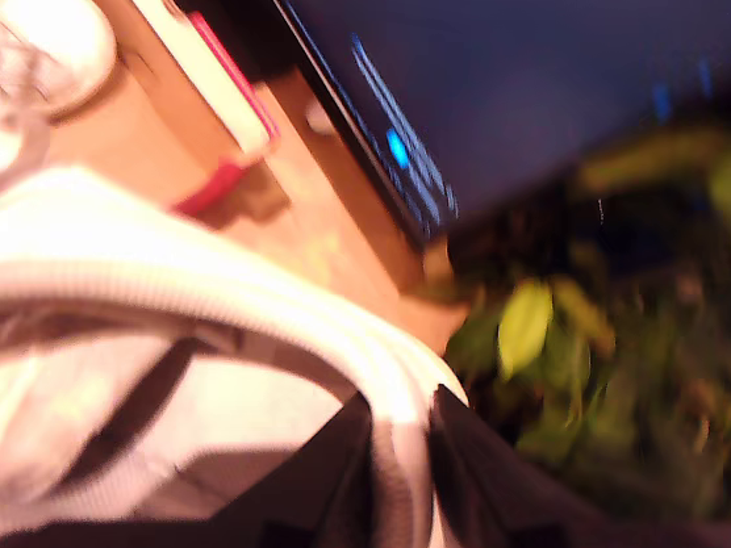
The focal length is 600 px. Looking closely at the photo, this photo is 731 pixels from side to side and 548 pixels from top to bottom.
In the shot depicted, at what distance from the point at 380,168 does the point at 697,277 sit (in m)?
0.204

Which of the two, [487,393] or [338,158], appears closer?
[487,393]

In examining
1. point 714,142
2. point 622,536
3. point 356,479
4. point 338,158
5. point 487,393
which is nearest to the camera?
point 622,536

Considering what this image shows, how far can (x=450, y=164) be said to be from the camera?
1.183ft

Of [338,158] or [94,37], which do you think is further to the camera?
[338,158]

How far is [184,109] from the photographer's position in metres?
0.419

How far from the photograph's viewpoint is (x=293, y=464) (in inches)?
3.72

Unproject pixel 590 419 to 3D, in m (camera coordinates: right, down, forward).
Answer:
(0.132, 0.086, 0.346)

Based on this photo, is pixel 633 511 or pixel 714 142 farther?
pixel 633 511

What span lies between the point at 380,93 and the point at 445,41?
2.26 inches

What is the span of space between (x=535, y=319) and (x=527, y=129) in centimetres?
12.3

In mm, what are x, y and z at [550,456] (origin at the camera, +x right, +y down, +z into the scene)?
(113, 112, 363)

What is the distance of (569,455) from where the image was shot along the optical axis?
1.177ft

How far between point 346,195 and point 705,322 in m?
0.308

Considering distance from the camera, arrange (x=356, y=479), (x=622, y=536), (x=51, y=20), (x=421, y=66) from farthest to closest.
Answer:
(x=51, y=20), (x=421, y=66), (x=356, y=479), (x=622, y=536)

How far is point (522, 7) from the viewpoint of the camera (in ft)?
0.954

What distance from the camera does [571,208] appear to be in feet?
1.432

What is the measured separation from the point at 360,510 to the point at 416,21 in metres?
0.289

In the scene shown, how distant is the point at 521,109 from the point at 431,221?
0.099 m

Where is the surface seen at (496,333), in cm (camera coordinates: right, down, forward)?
(8.7, 3.9, 39.2)

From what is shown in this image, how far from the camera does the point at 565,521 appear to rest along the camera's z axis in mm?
76

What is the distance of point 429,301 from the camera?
0.553m

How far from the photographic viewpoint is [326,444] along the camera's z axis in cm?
10.1
